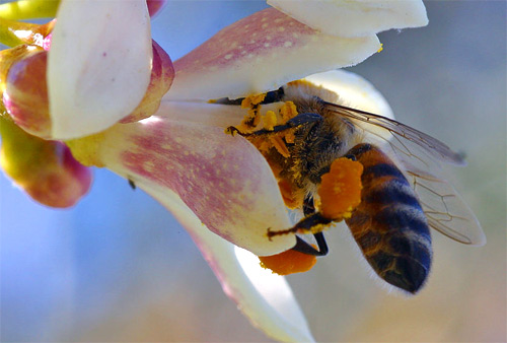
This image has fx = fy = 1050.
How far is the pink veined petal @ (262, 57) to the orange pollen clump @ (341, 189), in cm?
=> 0.7 centimeters
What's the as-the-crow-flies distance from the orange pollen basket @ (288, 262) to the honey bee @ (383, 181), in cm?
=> 0.6 centimeters
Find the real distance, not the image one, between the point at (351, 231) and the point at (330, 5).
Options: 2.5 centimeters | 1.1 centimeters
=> 1.1 centimeters
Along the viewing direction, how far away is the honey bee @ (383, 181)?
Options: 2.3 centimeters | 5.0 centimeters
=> 5.0 centimeters
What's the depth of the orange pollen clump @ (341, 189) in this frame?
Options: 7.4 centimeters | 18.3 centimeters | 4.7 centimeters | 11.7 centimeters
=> 4.7 centimeters
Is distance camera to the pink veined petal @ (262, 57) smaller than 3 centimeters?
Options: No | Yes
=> No
